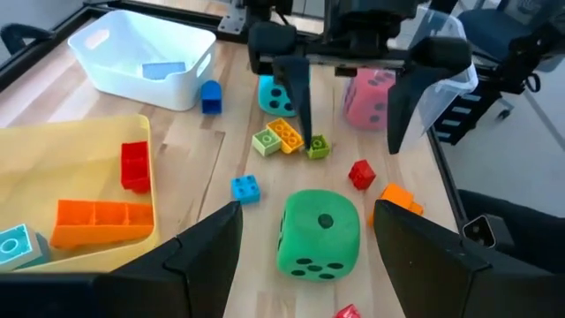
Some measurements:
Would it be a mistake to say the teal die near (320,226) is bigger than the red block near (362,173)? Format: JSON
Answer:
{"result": "no"}
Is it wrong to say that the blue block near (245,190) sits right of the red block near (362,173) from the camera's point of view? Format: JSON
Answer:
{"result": "yes"}
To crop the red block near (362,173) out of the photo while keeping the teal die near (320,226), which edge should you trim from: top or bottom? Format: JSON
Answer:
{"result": "top"}
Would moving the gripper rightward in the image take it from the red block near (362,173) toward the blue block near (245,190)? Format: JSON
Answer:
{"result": "no"}
